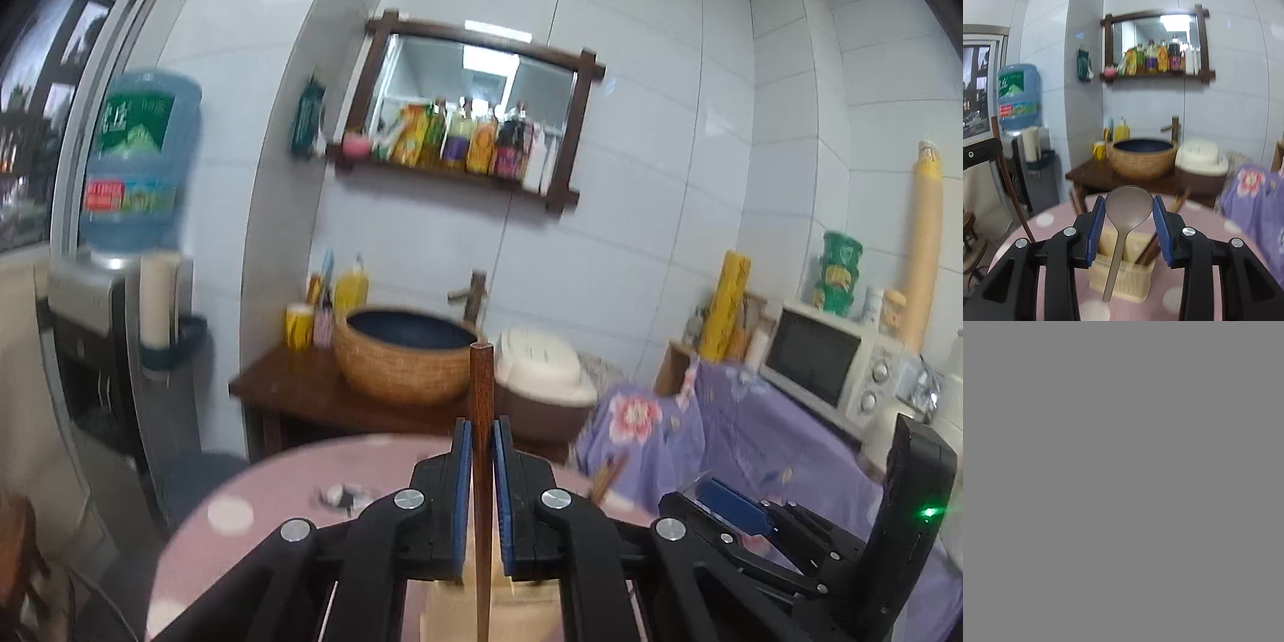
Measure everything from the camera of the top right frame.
Input: Who is nearer to the camera, the translucent grey-brown plastic spoon seen at (1127, 216) or pixel (1207, 148)?
Output: the translucent grey-brown plastic spoon seen at (1127, 216)
Input: Who is nearer to the camera, pixel (1097, 76) or the cream perforated plastic utensil basket seen at (1129, 281)?
Output: the cream perforated plastic utensil basket seen at (1129, 281)
Input: Who is nearer to the camera, pixel (1164, 157) or pixel (1051, 195)?
Output: pixel (1164, 157)
Input: How far from the camera would you say pixel (1092, 147) is? No need to be exact.
Output: approx. 46 in
Input: What depth would a depth sensor at the camera report for pixel (1140, 100)? No need to be exact.
Output: approx. 43 in
Input: what is distance of pixel (1021, 53) to the camera
No need to be exact.
Output: approx. 35 in
